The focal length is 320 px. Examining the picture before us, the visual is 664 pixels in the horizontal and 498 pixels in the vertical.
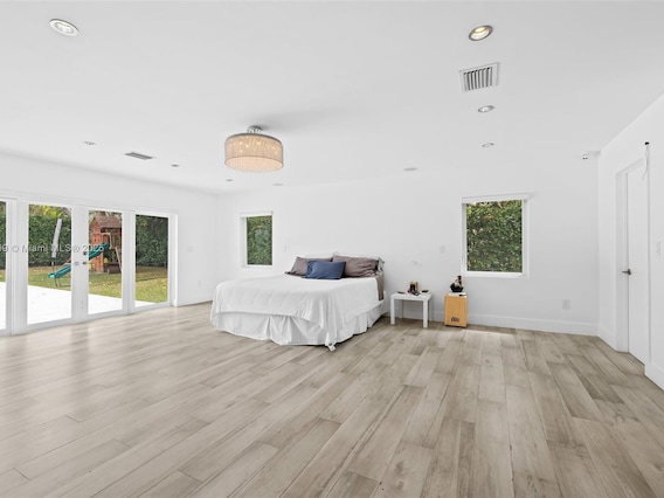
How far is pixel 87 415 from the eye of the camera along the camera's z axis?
2.22 metres

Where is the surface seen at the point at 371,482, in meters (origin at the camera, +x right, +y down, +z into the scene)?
(0.19, 1.15, 1.60)

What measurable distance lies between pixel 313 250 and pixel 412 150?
283 cm

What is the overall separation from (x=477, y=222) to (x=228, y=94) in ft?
13.3

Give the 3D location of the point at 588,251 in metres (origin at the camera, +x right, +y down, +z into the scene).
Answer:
(3.42, 0.04, 4.35)

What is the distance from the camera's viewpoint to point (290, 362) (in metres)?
3.28

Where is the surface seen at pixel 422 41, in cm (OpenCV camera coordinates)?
(55, -125, 196)

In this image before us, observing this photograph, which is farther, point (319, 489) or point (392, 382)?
point (392, 382)

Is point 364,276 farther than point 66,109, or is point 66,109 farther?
point 364,276

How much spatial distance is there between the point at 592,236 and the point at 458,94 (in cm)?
316

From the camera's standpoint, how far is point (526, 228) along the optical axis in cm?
476

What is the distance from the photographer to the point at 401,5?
1668 millimetres

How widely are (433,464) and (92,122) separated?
401 centimetres

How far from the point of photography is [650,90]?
2.60 m

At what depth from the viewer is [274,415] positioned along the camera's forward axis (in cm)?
224

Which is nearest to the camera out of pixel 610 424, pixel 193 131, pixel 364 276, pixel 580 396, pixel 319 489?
pixel 319 489

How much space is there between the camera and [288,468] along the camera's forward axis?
170 cm

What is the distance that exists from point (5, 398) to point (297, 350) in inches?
96.3

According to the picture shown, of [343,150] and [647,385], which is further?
[343,150]

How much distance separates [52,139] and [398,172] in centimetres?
455

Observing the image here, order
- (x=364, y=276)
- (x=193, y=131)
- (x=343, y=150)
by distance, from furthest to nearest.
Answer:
(x=364, y=276), (x=343, y=150), (x=193, y=131)

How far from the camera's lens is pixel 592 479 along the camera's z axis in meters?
1.62

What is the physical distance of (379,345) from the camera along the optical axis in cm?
386
